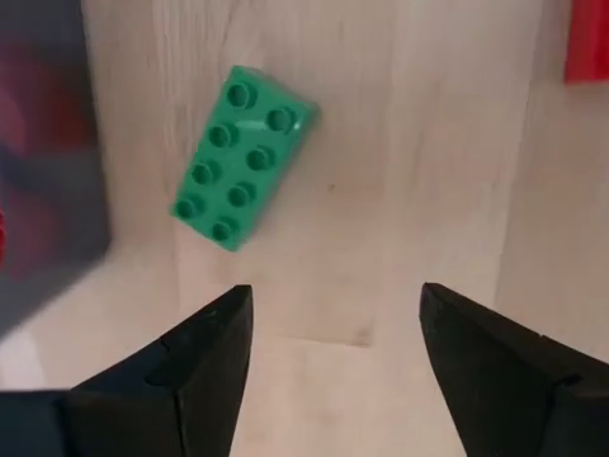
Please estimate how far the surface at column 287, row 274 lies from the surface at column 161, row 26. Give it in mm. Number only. 112
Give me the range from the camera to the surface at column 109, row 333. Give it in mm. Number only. 216
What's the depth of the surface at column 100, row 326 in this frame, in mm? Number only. 216
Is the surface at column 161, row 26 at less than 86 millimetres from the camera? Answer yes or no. no
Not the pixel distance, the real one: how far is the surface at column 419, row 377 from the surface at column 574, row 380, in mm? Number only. 128
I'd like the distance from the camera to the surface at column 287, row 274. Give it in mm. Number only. 179
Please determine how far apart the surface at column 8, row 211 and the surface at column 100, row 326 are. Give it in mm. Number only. 97
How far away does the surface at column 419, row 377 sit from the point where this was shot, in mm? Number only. 178
